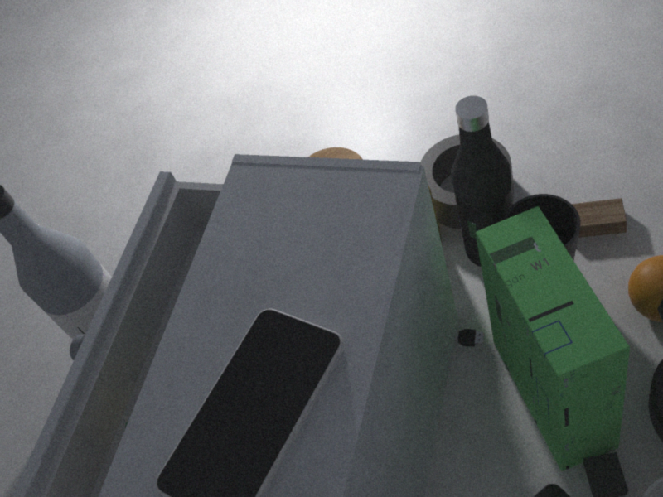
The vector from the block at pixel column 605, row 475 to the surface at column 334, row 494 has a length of 33 centimetres.
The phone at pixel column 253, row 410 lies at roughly 60 centimetres from the camera.
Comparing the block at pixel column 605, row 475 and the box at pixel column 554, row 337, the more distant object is the block.
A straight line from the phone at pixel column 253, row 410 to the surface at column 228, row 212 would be 20 centimetres long.
